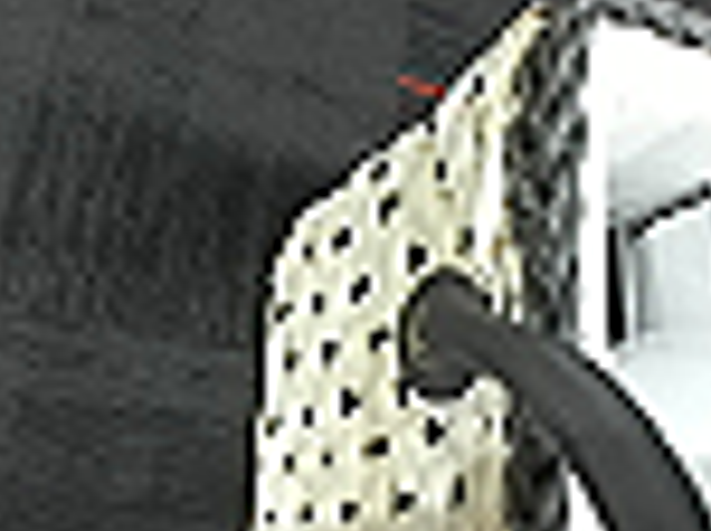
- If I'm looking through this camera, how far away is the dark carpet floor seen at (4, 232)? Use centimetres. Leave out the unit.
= 61.0
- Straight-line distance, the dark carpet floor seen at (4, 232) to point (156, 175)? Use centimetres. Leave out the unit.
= 10.6
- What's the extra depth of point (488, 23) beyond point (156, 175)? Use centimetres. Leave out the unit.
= 13.2
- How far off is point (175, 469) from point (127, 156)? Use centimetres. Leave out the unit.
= 22.5
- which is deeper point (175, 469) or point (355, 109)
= point (355, 109)
